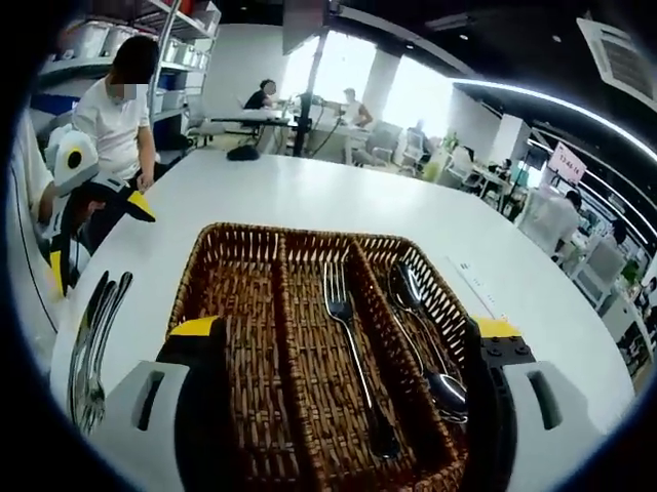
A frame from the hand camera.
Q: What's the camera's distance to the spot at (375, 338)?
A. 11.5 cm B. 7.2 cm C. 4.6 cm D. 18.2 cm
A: D.
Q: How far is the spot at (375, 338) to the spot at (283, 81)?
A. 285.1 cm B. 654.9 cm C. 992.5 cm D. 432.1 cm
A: D.
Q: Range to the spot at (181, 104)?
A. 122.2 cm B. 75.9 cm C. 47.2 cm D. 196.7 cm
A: D.
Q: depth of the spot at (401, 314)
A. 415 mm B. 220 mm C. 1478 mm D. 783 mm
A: B.
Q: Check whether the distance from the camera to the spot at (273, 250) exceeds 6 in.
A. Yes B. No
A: A.
